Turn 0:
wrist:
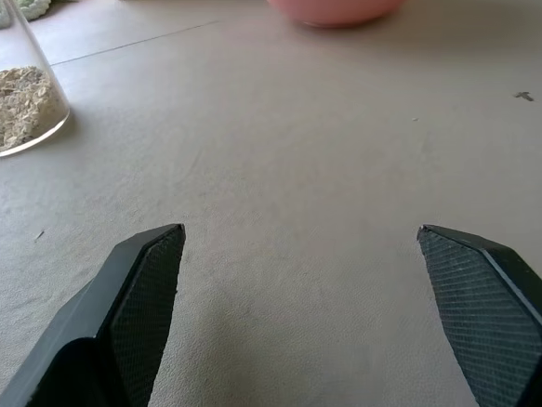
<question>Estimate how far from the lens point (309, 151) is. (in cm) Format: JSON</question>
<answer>{"value_cm": 16.3}</answer>
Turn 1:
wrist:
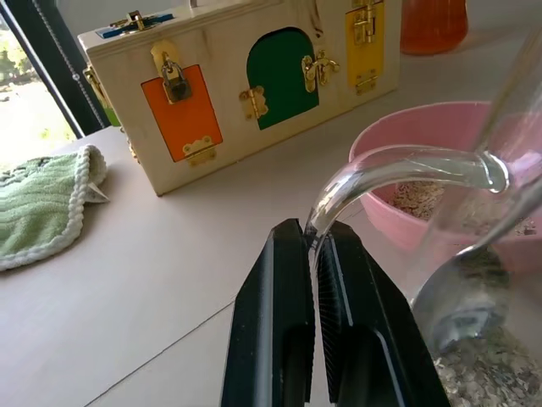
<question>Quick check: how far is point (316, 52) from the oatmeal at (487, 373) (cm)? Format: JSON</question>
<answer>{"value_cm": 26.7}</answer>
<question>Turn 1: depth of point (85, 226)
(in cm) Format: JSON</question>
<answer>{"value_cm": 27.7}</answer>
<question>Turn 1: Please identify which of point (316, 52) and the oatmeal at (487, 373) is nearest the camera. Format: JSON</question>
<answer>{"value": "oatmeal at (487, 373)"}</answer>
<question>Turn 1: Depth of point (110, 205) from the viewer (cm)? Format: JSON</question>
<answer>{"value_cm": 29.1}</answer>
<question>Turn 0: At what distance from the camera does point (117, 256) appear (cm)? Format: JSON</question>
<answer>{"value_cm": 7.5}</answer>
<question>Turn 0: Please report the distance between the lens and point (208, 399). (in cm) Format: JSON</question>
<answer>{"value_cm": 9.3}</answer>
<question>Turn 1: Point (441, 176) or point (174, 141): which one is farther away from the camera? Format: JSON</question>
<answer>{"value": "point (174, 141)"}</answer>
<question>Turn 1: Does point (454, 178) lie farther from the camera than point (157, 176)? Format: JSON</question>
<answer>{"value": false}</answer>
